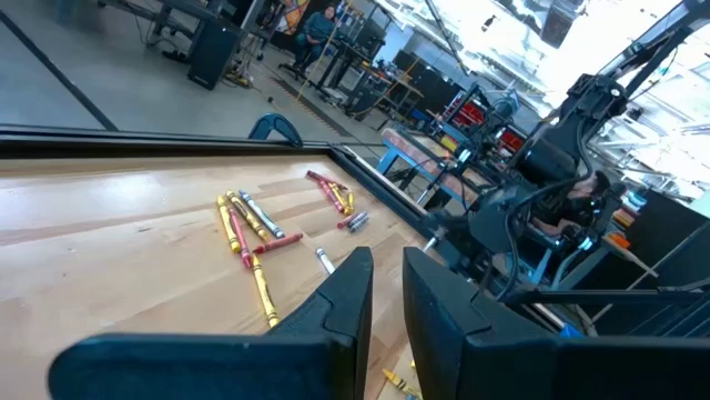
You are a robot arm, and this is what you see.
Prompt: how far ahead of the gripper tips is the grey crayon seen at x=260, y=212 along its axis
Response: about 321 mm

Prompt: how far till the fingertips are even with the yellow crayon seen at x=220, y=198
Response: about 308 mm

